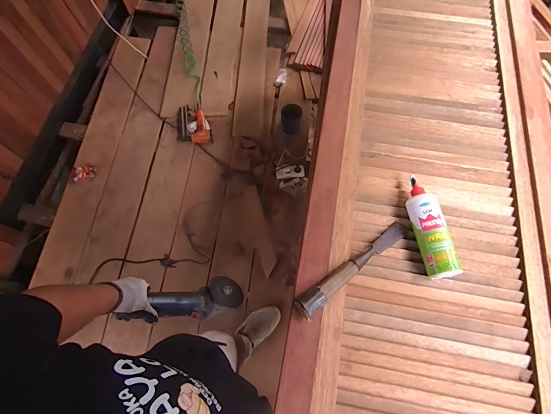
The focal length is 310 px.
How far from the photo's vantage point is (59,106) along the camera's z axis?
5.243ft

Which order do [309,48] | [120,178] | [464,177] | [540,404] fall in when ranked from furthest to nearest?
1. [309,48]
2. [120,178]
3. [464,177]
4. [540,404]

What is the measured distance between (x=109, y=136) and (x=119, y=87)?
296 millimetres

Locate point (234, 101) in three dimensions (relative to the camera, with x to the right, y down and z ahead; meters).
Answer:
(-0.226, -0.584, 1.716)

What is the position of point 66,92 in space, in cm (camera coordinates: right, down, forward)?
(-108.5, -59.7, 161.5)

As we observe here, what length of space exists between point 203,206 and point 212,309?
80.3cm

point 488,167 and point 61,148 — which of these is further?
point 61,148

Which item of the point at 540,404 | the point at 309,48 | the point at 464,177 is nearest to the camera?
the point at 540,404

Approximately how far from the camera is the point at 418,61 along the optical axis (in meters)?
0.935

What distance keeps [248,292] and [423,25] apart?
3.880ft

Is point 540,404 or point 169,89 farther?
point 169,89

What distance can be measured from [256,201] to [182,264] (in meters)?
0.444

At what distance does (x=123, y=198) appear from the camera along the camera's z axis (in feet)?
5.085

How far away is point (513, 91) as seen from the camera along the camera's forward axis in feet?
2.861

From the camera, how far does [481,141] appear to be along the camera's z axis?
0.824 meters

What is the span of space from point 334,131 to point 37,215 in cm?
158.6

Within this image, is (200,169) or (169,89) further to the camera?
(169,89)

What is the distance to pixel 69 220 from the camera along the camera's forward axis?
4.916 ft

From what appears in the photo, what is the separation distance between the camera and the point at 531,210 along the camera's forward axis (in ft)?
2.404

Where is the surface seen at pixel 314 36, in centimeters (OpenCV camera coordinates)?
(22.8, -99.7, 182.2)

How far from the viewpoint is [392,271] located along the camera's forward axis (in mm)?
692

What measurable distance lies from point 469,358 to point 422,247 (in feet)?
0.768

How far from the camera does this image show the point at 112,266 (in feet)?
4.477
